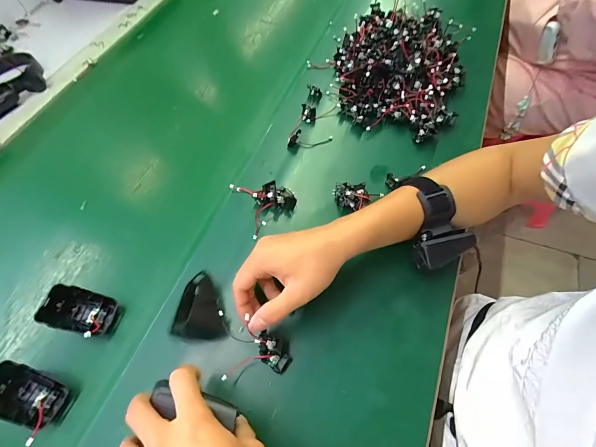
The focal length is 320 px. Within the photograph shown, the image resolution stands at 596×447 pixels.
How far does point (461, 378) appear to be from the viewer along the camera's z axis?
1.193 feet

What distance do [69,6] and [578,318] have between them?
1085 millimetres

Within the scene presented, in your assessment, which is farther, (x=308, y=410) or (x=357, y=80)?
(x=357, y=80)

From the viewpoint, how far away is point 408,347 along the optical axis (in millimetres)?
341

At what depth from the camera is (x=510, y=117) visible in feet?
2.477

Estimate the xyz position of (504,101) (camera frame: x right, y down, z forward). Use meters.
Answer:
(0.465, -0.274, 0.725)

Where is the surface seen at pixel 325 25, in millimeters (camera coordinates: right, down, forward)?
(69, -506, 823)

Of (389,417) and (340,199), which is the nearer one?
(389,417)

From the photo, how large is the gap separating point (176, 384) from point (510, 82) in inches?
33.27

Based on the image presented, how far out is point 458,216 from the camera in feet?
1.208

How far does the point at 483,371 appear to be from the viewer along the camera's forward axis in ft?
1.172

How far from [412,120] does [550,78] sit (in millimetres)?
492

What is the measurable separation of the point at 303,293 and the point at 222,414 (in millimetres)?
117

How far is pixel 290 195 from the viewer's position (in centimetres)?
41.4

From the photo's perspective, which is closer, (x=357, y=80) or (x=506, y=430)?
(x=506, y=430)

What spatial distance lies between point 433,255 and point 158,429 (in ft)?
0.924

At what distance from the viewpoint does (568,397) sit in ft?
0.856

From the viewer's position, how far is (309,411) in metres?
0.324

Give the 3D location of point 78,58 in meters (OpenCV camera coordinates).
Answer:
(-0.427, -0.321, 0.627)

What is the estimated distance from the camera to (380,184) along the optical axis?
433 mm

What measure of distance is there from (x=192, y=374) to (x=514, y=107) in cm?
84.0

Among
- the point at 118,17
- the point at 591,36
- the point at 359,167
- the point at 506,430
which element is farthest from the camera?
the point at 118,17

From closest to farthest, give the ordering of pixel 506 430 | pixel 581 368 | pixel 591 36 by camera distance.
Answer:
pixel 581 368 → pixel 506 430 → pixel 591 36
